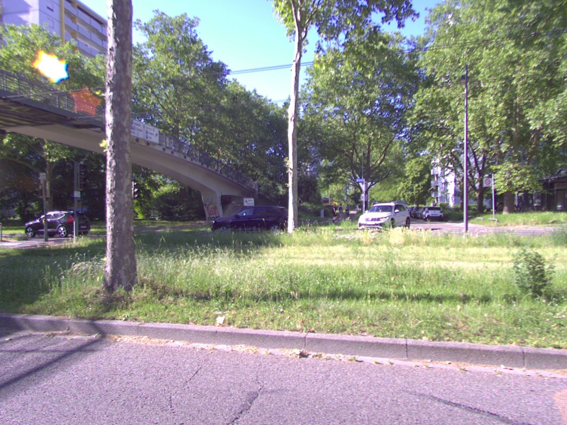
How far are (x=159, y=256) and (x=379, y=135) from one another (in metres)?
45.2

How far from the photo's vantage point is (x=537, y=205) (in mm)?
50758

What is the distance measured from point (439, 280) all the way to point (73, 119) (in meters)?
15.8

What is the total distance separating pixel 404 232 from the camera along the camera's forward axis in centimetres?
1409

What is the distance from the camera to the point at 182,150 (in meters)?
30.7

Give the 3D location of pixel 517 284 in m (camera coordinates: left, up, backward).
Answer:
(-3.52, -1.06, -6.44)

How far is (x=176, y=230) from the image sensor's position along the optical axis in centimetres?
1779

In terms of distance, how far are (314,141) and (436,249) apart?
34774 mm

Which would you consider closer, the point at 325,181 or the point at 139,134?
the point at 139,134

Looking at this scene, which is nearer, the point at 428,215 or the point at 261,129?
the point at 428,215

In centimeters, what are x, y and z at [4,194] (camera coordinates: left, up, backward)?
(3389, 210, -5006)

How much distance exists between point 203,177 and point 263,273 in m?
32.1

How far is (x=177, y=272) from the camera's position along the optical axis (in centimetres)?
721

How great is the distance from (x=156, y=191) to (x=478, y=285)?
54.6 m

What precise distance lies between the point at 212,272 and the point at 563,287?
17.6 feet

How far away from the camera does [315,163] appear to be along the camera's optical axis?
5434cm

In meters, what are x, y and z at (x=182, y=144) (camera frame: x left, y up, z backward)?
(7.52, 4.95, -31.20)

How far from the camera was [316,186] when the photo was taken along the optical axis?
62.2 meters

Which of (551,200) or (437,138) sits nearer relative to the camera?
(437,138)

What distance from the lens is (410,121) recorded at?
133 ft

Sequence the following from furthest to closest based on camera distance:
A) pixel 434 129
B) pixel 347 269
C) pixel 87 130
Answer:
pixel 434 129 → pixel 87 130 → pixel 347 269

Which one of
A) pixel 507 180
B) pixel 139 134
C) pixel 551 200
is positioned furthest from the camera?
pixel 551 200

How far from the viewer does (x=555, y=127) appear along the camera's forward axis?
100ft
